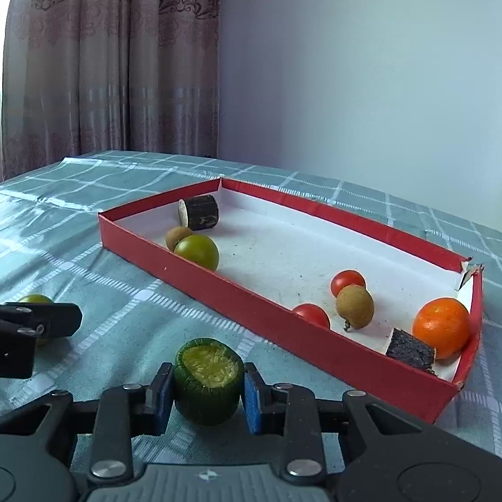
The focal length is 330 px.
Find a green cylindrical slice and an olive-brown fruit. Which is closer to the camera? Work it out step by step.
Green cylindrical slice: pixel (209, 373), depth ~ 12.9 cm
Olive-brown fruit: pixel (355, 303), depth ~ 21.2 cm
Comparison: 12.9 < 21.2
Closer: green cylindrical slice
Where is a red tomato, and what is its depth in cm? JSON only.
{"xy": [347, 277], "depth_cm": 23.7}
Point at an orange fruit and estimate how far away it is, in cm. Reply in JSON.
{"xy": [441, 323], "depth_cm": 17.5}
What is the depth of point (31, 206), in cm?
42.1
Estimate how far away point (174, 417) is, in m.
0.16
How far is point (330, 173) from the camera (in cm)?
108.1
